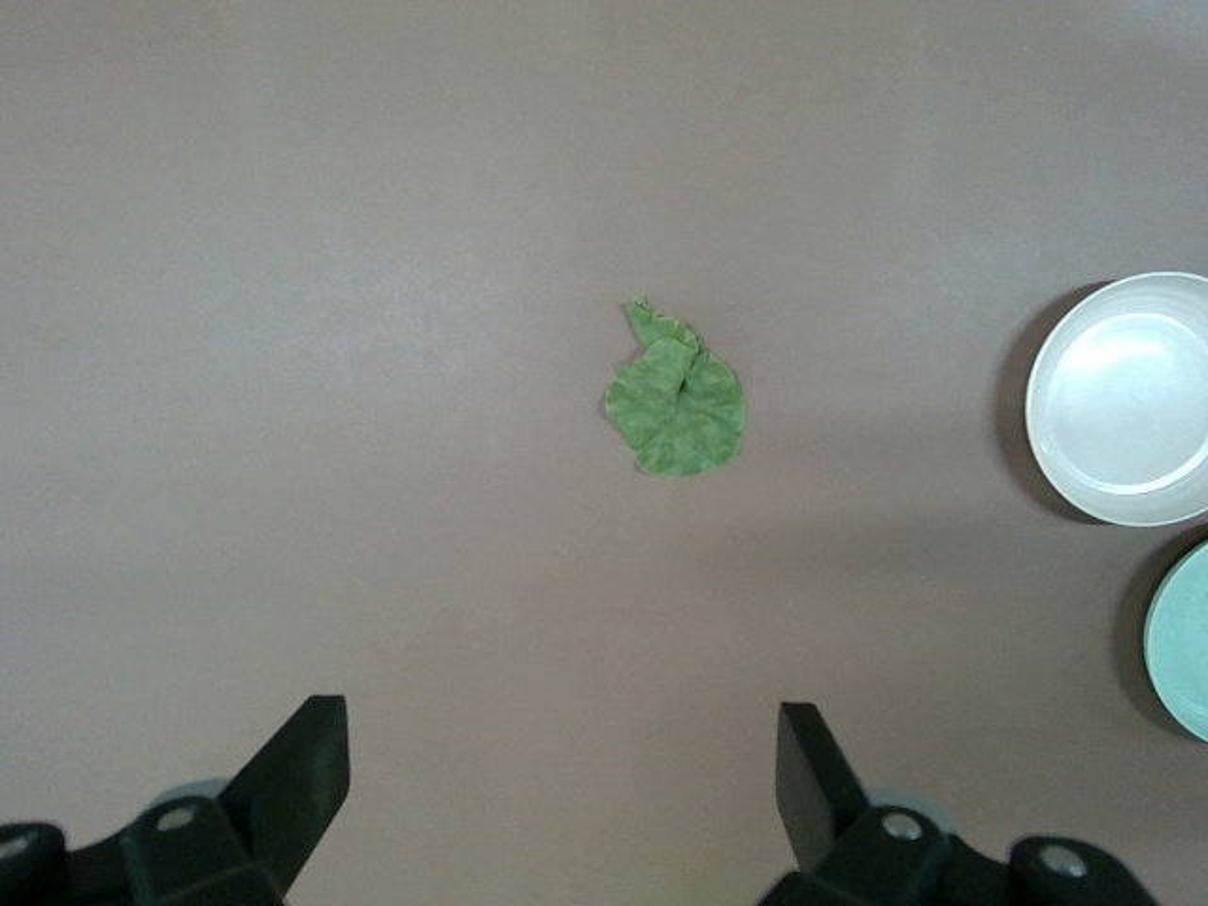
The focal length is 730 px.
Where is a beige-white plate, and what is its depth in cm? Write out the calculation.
Position in the image: (1127, 395)
Edges: (1116, 282), (1116, 523)
Apparent span = 523 − 282 = 241 px
Actual span ≈ 18.9 cm
Distance = focal length × actual span ÷ apparent span = 730 × 18.9 ÷ 241 = 57.2 cm
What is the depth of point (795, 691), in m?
0.621
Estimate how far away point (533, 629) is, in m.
0.619
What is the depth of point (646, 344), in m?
0.587
